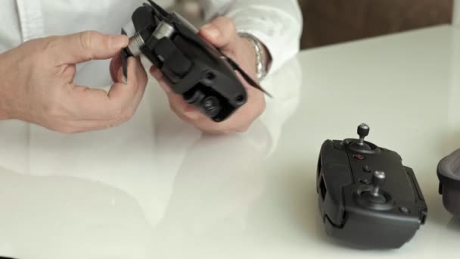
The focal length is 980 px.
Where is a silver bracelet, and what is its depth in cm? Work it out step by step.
Position in the image: (258, 55)
Edge pixels: (249, 33), (264, 77)
Apparent span = sqrt((264 - 249)^2 + (77 - 33)^2) = 46 px
Actual span: about 6.1 cm
Depth = focal length * actual span / apparent span = 980 * 6.1 / 46 = 130.0 cm
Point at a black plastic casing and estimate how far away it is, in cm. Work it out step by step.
Position in the image: (194, 68)
Edge pixels: (137, 9), (235, 110)
Apparent span = sqrt((235 - 137)^2 + (110 - 9)^2) = 141 px
Actual span: about 14.3 cm
Depth = focal length * actual span / apparent span = 980 * 14.3 / 141 = 99.4 cm
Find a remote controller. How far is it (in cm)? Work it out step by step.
Position in the image: (368, 194)
Edge pixels: (325, 141), (405, 241)
Apparent span = sqrt((405 - 325)^2 + (241 - 141)^2) = 128 px
Actual span: about 11.9 cm
Depth = focal length * actual span / apparent span = 980 * 11.9 / 128 = 91.1 cm
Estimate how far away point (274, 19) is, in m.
1.36
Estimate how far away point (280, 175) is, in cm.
106.6
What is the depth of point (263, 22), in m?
1.33
